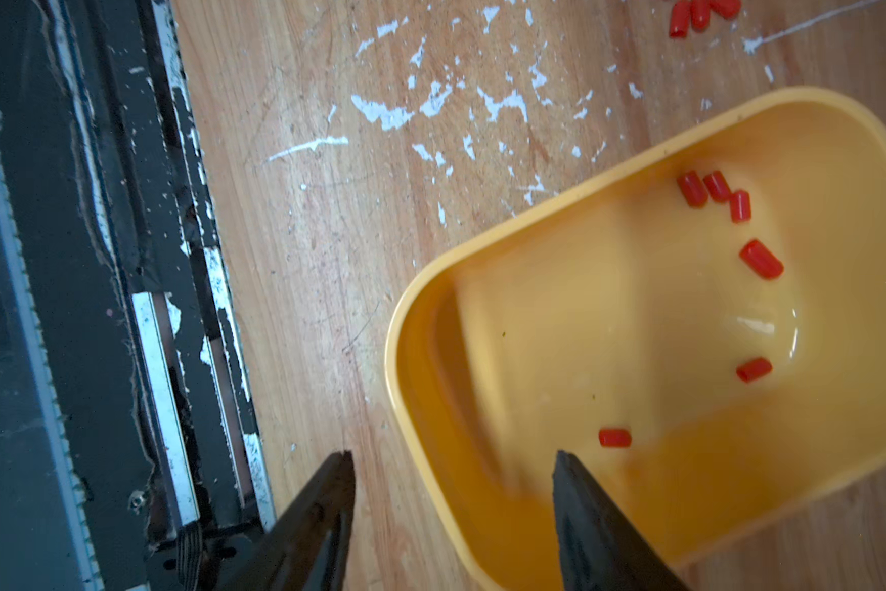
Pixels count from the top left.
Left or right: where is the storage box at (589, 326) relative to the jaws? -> right
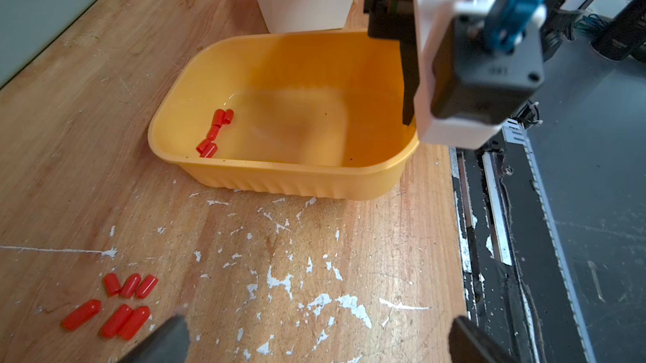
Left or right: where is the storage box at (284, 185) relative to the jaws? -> left
